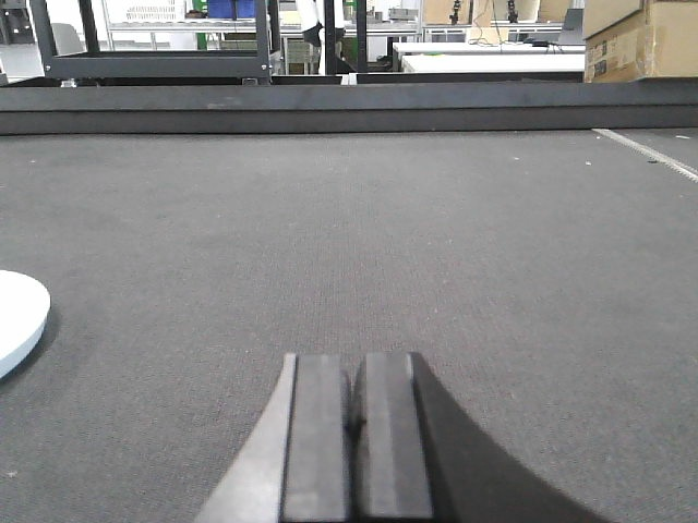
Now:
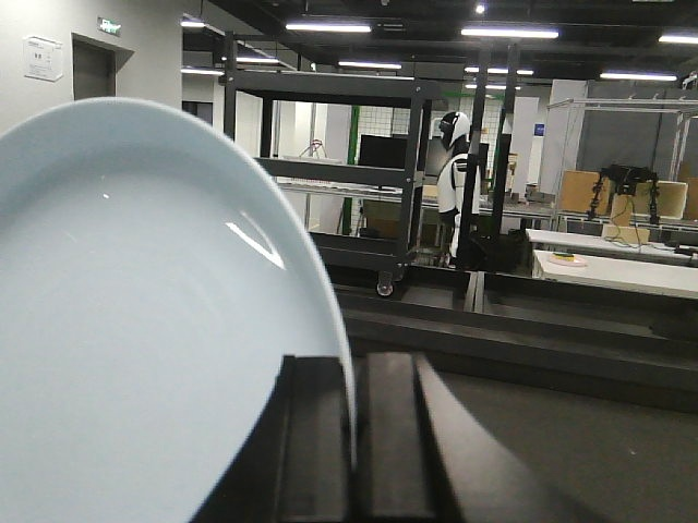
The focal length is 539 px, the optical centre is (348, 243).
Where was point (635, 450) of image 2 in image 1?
[518, 157]
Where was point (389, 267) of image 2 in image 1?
[254, 70]
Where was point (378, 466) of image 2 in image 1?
on the gripper
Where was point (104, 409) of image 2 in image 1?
out of view
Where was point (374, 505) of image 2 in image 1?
on the gripper
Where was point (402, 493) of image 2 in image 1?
on the gripper
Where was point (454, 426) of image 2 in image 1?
on the gripper
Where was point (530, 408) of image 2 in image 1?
[415, 145]
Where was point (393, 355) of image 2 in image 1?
on the gripper
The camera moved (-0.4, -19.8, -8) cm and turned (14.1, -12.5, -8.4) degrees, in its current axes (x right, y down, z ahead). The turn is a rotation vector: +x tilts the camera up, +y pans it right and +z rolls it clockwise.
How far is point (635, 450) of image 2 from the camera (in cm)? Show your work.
Match in image 1: (518, 157)
Lens distortion: small
With the camera's turn undone = (518, 157) rotated by (-14.1, 12.5, 8.4) degrees = (661, 326)
Parallax in y = 326 - 450 = -124 px
Pixels from centre = 326 - 243 = 83 px
Depth = (focal length * move down - pixels from centre * move ahead) / parallax = (539 * (-19.8) - 83 * (-8)) / (-124) = (-10672.2 - (-664)) / (-124) = -10008.2 / (-124) = 80.7 cm
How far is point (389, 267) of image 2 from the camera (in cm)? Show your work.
Match in image 1: (254, 70)
Lens distortion: small
With the camera's turn undone = (254, 70) rotated by (-14.1, 12.5, 8.4) degrees = (390, 207)
Parallax in y = 207 - 267 = -60 px
Pixels from centre = 207 - 243 = -36 px
Depth = (focal length * move down - pixels from centre * move ahead) / parallax = (539 * (-19.8) - (-36) * (-8)) / (-60) = (-10672.2 - 288) / (-60) = -10960.2 / (-60) = 182.7 cm
